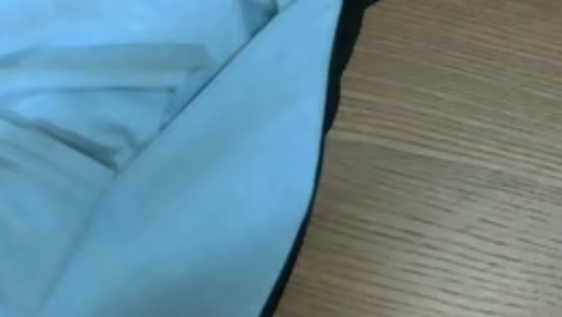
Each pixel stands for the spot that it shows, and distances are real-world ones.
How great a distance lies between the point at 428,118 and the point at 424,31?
4.2 centimetres

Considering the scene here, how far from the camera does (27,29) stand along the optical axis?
1.054ft

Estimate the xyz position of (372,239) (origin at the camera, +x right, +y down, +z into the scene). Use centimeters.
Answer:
(4.3, 3.8, 32.5)

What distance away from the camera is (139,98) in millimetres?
315

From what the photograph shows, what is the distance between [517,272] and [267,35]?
0.517ft

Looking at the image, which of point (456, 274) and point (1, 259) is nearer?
point (1, 259)

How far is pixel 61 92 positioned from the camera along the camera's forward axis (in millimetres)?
314

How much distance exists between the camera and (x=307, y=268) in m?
0.326

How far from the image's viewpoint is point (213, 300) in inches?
12.06

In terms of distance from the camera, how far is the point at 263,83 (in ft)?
1.012

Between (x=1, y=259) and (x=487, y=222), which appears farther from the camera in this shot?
(x=487, y=222)

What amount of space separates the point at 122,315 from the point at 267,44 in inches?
5.11

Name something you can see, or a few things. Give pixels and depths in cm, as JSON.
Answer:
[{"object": "light blue garment", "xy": [20, 92], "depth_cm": 31.4}]

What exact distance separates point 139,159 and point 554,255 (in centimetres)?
19.3

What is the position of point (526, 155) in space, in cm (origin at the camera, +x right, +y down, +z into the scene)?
(11.7, -0.2, 32.5)

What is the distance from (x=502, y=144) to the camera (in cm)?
32.6

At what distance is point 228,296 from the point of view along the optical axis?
0.307m
